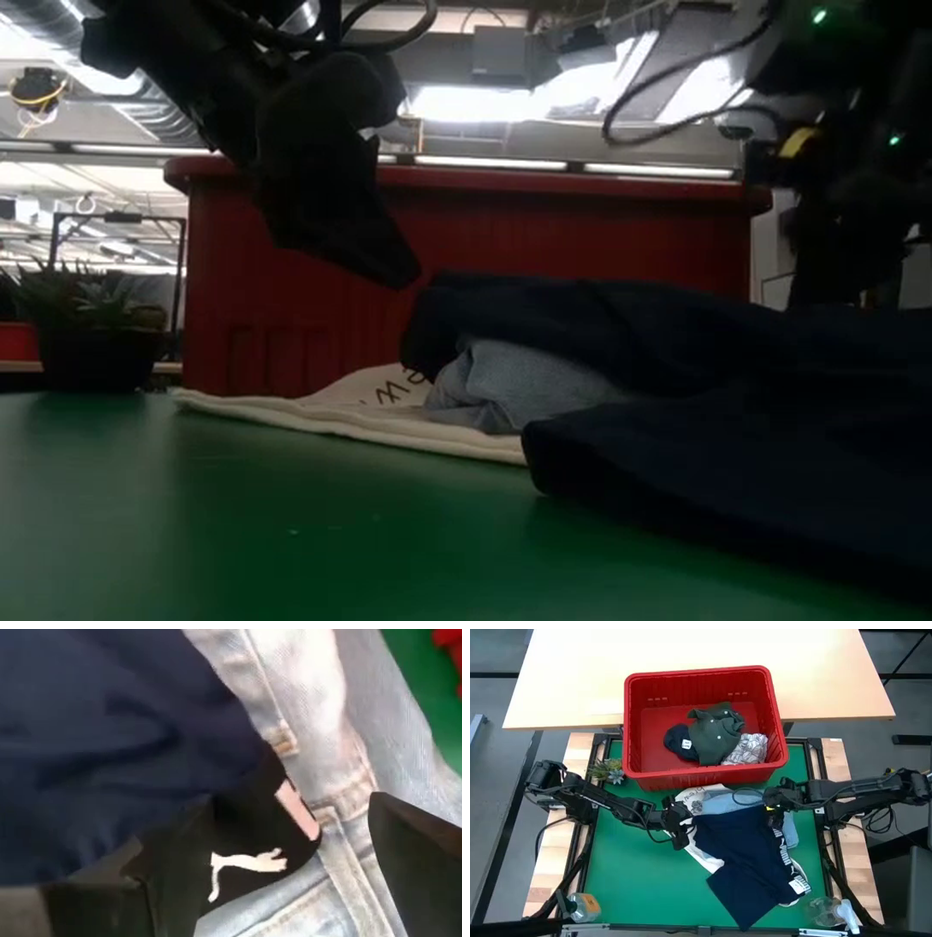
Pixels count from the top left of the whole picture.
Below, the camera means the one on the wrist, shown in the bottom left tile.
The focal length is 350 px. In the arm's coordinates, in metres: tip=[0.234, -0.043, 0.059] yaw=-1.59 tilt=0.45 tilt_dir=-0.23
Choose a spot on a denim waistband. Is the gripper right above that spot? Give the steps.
Denim waistband: at (327, 805)
Spot straight below the gripper: (281, 813)
Gap right in the picture ≈ 0.021 m
Gap up in the picture ≈ 0.002 m
Picture right, in the arm's axes = (cos(yaw), sin(yaw)) = (cos(-1.59), sin(-1.59)) = (-0.019, -1.000)
Picture up, in the arm's axes = (-sin(yaw), cos(yaw)) = (1.000, -0.019)
Move = gap right * picture right + gap up * picture up = 0.021 * (-0.019, -1.000) + 0.002 * (1.000, -0.019) = (0.002, -0.021) m
Target = tip + move = (0.234, -0.043) + (0.002, -0.021) = (0.236, -0.064) m
Length of the move = sqrt(0.002^2 + (-0.021)^2) = 0.021 m
Lined up (within 0.02 m)? 0.021 >= 0.02, so no
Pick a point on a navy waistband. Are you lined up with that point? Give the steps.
Navy waistband: at (181, 757)
Spot straight below the gripper: (281, 813)
Gap right in the picture ≈ -0.035 m
Gap up in the picture ≈ 0.019 m
Picture right, in the arm's axes = (cos(yaw), sin(yaw)) = (cos(-1.59), sin(-1.59)) = (-0.019, -1.000)
Picture up, in the arm's axes = (-sin(yaw), cos(yaw)) = (1.000, -0.019)
Move = gap right * picture right + gap up * picture up = -0.035 * (-0.019, -1.000) + 0.019 * (1.000, -0.019) = (0.020, 0.035) m
Target = tip + move = (0.234, -0.043) + (0.020, 0.035) = (0.254, -0.008) m
Length of the move = sqrt(0.020^2 + 0.035^2) = 0.040 m
Lined up (within 0.02 m)? 0.040 >= 0.02, so no
